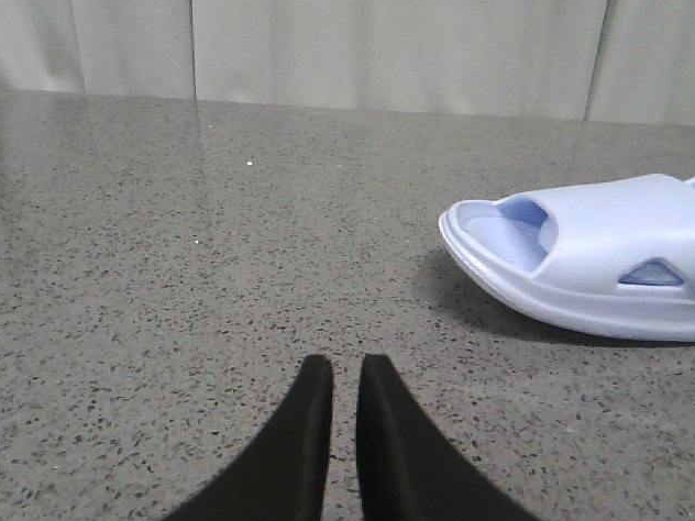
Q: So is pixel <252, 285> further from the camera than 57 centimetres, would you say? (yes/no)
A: No
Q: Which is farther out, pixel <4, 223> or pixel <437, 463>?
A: Pixel <4, 223>
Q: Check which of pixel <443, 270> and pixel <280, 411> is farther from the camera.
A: Pixel <443, 270>
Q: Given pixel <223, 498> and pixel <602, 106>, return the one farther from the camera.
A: Pixel <602, 106>
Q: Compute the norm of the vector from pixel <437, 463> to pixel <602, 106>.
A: 62.1 centimetres
